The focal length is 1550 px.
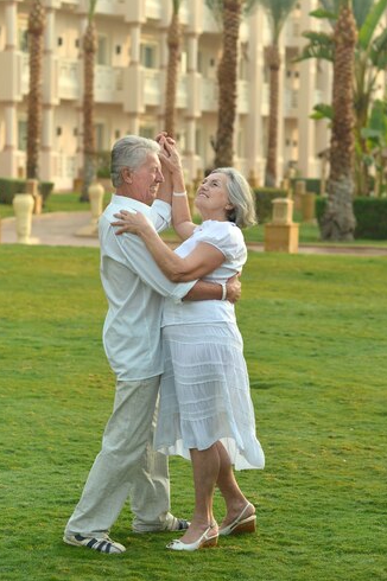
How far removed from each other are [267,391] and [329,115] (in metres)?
25.8

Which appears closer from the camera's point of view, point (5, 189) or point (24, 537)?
point (24, 537)

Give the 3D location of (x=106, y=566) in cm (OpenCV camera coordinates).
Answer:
(-37, 117, 658)

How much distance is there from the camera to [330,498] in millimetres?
8041

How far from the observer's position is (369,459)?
911 cm

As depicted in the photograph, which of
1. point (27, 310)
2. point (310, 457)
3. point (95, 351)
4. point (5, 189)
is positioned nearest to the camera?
point (310, 457)

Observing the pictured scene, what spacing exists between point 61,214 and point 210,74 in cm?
2947

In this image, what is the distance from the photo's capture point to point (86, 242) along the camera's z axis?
30.7 meters

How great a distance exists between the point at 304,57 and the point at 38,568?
102 feet

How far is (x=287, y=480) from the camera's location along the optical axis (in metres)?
8.49

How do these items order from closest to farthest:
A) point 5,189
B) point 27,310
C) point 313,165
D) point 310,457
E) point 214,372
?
point 214,372 < point 310,457 < point 27,310 < point 5,189 < point 313,165

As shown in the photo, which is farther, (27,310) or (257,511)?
(27,310)

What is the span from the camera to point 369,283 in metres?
21.4

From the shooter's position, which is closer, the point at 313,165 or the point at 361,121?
the point at 361,121

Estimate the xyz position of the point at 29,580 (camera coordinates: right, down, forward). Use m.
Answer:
(-0.67, 1.18, 6.35)

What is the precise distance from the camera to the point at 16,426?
9.98 metres

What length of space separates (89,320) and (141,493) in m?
9.32

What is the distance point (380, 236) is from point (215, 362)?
27930 mm

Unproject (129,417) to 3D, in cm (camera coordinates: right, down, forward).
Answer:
(-27, 55, 668)

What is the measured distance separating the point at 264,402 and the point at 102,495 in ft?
15.2

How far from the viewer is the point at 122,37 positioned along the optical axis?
208 feet

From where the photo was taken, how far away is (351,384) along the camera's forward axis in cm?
1208

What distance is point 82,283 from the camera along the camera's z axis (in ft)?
66.9
